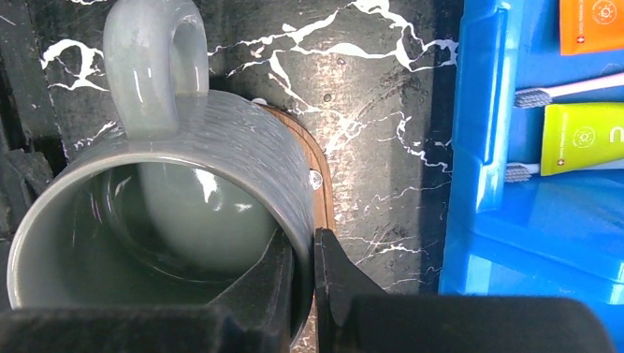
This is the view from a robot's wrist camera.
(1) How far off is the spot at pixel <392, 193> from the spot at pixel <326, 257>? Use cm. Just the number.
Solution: 16.9
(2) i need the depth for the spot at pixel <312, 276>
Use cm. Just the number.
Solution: 11.9
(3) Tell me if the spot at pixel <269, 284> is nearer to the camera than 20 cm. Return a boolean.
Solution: True
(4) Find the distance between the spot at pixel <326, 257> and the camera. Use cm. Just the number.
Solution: 10.7
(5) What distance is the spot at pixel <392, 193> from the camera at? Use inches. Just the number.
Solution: 10.6
